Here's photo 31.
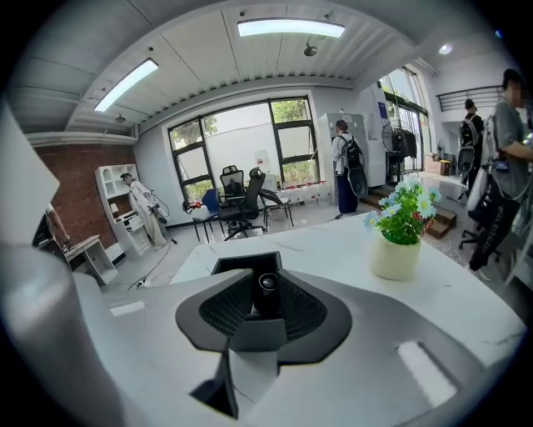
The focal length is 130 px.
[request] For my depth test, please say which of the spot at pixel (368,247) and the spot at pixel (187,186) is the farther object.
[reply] The spot at pixel (187,186).
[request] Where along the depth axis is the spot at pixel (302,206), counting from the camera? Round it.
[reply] 2.8 m.
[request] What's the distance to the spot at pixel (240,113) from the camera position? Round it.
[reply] 2.5 m.
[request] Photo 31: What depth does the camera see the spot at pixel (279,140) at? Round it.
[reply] 2.7 m.
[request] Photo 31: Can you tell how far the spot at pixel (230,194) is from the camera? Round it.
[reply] 2.3 m.
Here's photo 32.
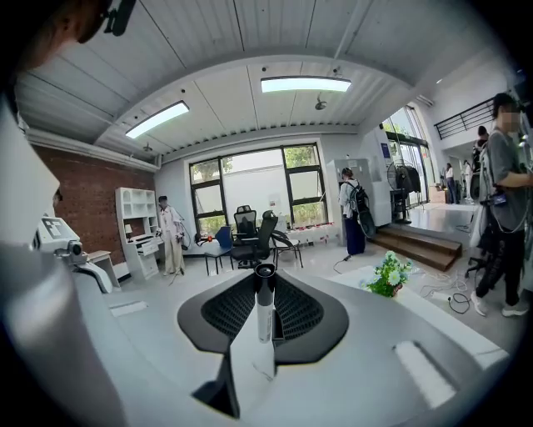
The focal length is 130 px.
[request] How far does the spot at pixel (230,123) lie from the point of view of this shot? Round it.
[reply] 2.3 m.
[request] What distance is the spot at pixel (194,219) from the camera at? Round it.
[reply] 3.2 m.
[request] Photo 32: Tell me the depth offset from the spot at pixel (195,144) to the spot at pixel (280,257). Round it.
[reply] -0.4 m.
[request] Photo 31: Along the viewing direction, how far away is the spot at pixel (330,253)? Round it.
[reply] 0.3 m.
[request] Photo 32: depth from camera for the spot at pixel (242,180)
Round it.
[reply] 3.2 m.
